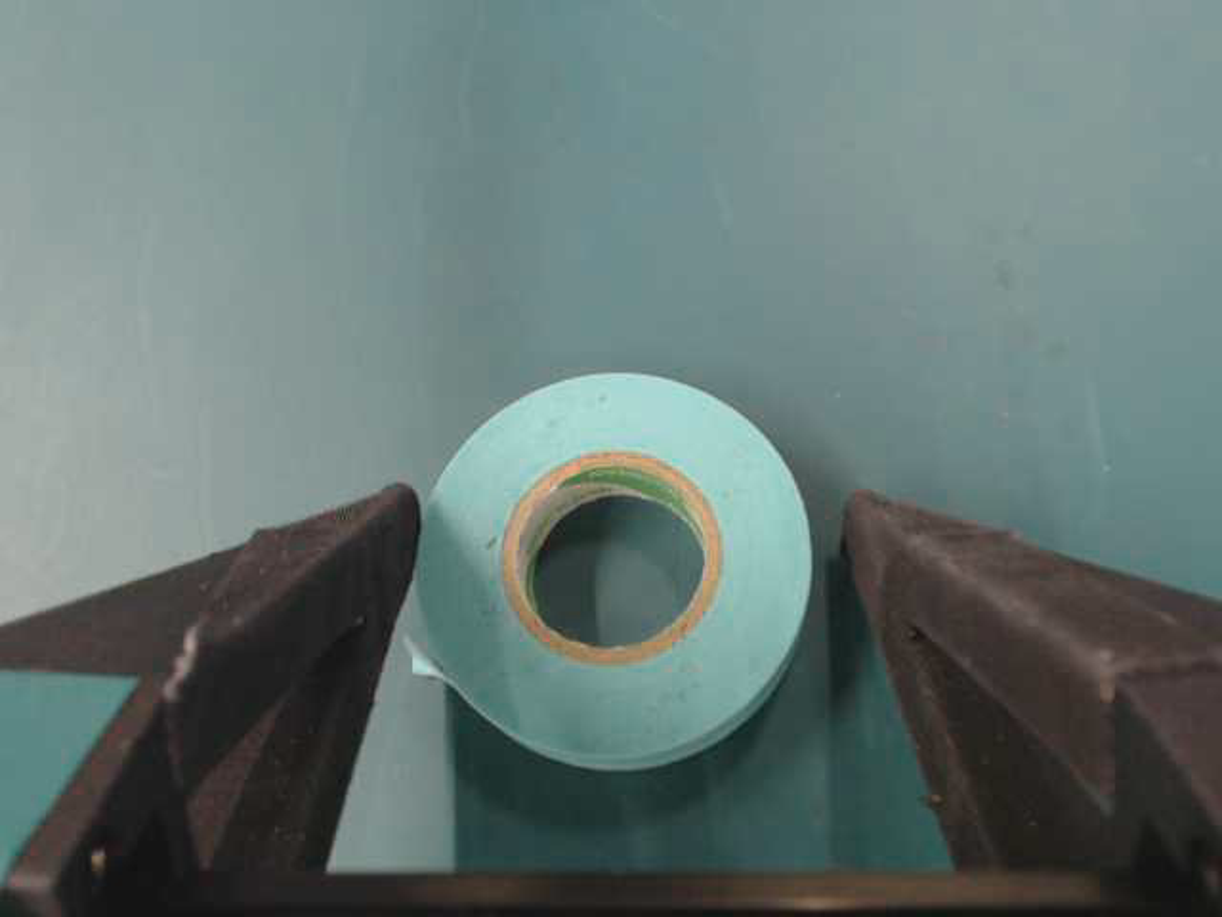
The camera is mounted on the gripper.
- I'm about to grab the tape at x=652, y=702. How wide is it?
- Around 0.05 meters
- What's the depth of the tape at x=652, y=702 in this frame?
- Around 0.16 meters
